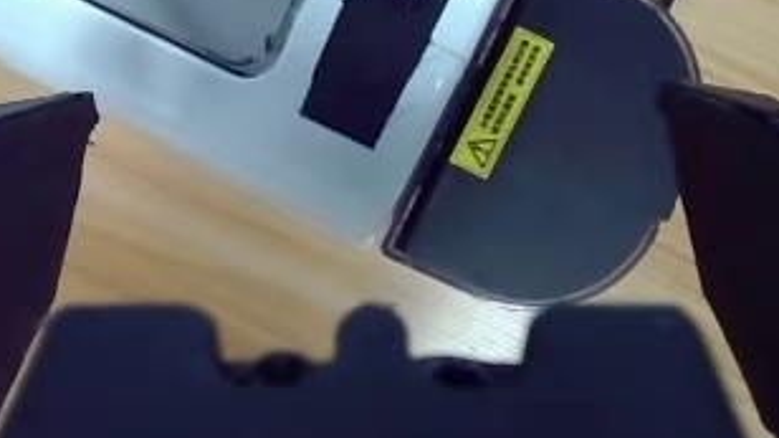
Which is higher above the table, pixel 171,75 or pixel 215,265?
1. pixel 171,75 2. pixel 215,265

1

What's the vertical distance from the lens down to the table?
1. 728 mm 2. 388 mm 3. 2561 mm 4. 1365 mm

2

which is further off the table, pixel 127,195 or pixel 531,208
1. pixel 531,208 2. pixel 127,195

1

